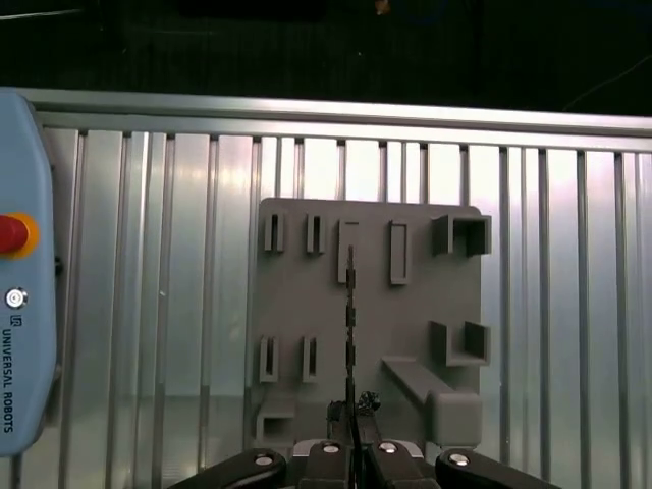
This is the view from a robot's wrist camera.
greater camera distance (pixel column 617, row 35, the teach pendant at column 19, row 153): Pixel column 617, row 35
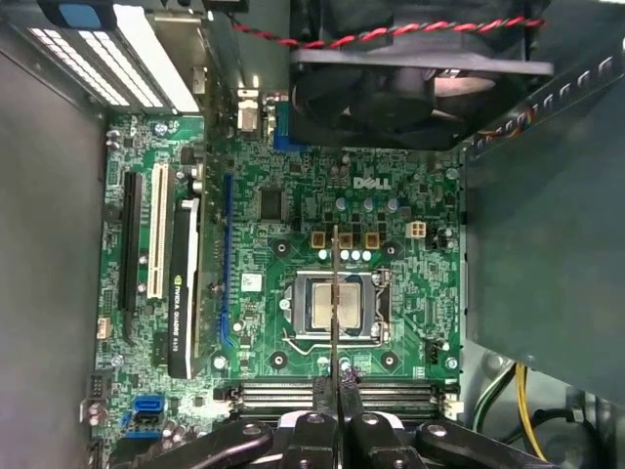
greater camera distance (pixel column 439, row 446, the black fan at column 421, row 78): The black fan at column 421, row 78
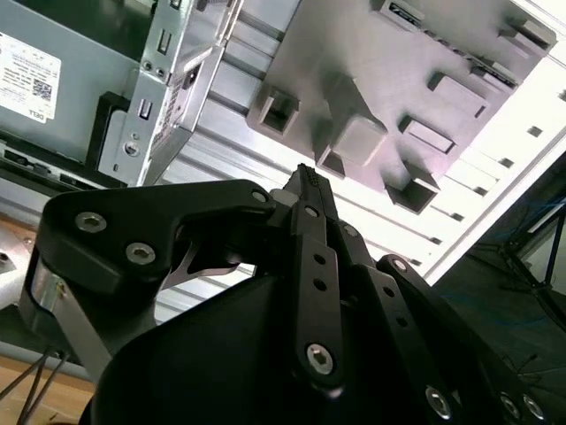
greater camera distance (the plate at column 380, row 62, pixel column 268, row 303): The plate at column 380, row 62
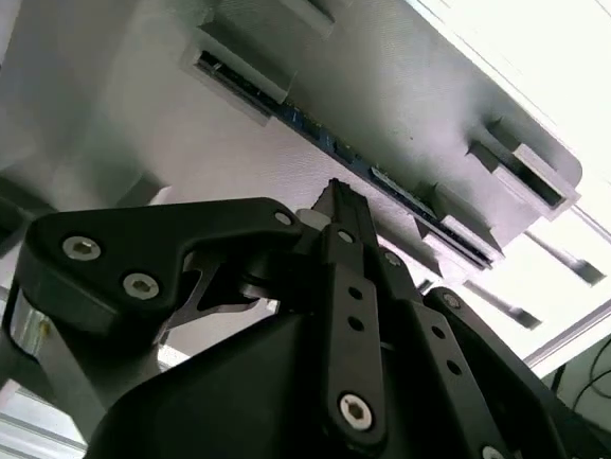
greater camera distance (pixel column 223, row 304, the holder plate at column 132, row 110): The holder plate at column 132, row 110
